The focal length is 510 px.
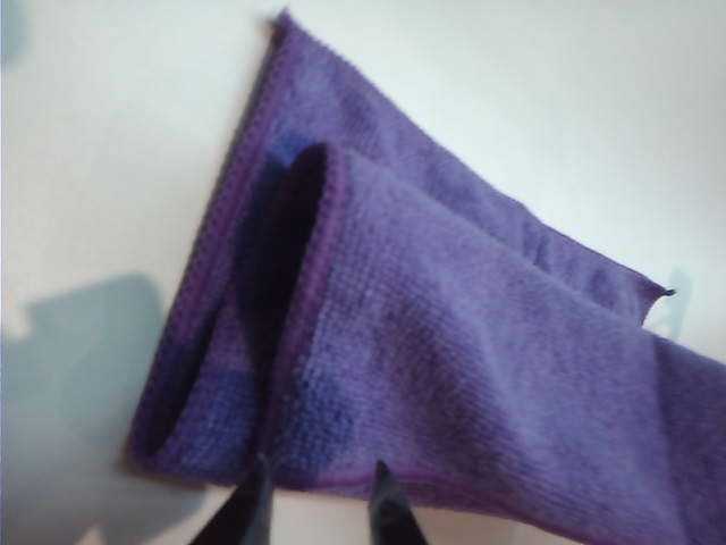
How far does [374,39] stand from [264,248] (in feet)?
0.238

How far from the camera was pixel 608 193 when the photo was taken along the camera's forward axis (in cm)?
27.3

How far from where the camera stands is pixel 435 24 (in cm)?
16.7

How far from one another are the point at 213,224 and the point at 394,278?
0.142 feet

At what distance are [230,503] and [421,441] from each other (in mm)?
66

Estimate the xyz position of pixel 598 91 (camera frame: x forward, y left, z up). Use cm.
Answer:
(24.8, -10.8, 8.8)

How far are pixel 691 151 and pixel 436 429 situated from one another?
0.319m

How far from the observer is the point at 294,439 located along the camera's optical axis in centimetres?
11.9

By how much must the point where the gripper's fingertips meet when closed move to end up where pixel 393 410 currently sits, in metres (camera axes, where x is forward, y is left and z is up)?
(0.037, -0.014, 0.003)

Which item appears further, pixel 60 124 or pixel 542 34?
pixel 542 34

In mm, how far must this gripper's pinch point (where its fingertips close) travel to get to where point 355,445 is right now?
34

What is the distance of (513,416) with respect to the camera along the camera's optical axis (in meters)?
0.142

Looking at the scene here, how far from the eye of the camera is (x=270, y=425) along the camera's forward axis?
0.120 meters

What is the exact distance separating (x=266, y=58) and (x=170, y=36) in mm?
23

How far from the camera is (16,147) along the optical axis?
0.096m

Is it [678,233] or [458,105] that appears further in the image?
[678,233]

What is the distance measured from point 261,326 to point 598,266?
19.3 cm

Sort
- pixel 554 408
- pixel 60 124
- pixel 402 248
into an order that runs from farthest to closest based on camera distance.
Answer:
1. pixel 554 408
2. pixel 402 248
3. pixel 60 124

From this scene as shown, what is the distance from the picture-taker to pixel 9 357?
0.100m

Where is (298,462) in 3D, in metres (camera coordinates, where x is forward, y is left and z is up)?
(0.121, 0.017, -0.044)

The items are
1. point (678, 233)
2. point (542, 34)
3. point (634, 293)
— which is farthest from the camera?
point (678, 233)

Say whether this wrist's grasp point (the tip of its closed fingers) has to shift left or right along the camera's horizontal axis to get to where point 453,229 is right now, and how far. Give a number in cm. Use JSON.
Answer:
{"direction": "right", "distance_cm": 3.1}

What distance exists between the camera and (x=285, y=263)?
0.125 m

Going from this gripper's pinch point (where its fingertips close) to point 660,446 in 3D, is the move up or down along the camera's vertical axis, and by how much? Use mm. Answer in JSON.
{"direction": "down", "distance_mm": 29}

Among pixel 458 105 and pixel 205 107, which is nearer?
pixel 205 107

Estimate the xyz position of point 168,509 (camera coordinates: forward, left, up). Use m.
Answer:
(0.126, 0.050, -0.057)

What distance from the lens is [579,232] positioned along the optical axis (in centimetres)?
25.6
